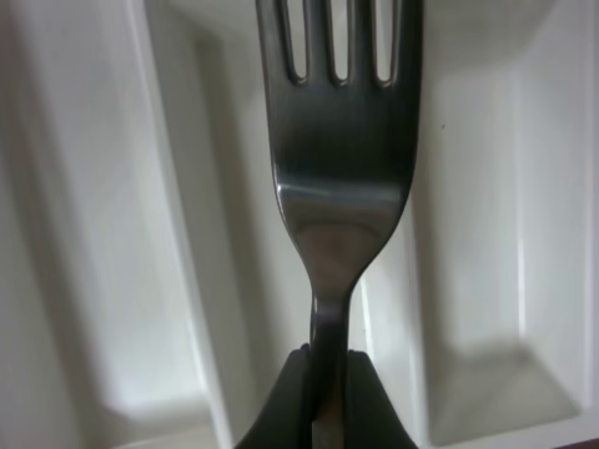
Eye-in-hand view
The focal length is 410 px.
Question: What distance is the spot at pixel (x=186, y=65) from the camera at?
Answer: The camera sees the spot at pixel (x=186, y=65) at a depth of 8 inches.

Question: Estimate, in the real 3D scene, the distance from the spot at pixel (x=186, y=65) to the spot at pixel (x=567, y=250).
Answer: The Euclidean distance from the spot at pixel (x=186, y=65) to the spot at pixel (x=567, y=250) measures 9 inches.

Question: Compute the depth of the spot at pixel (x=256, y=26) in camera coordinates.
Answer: Along the camera's viewing axis, the spot at pixel (x=256, y=26) is 9 inches out.

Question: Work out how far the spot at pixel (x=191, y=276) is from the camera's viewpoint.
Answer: The spot at pixel (x=191, y=276) has a depth from the camera of 8 inches.

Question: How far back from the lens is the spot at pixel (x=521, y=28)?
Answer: The spot at pixel (x=521, y=28) has a depth from the camera of 9 inches.

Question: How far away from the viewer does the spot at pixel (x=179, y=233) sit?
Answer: Along the camera's viewing axis, the spot at pixel (x=179, y=233) is 8 inches out.

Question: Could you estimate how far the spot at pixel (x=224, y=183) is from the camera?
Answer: The range from the camera to the spot at pixel (x=224, y=183) is 9 inches.

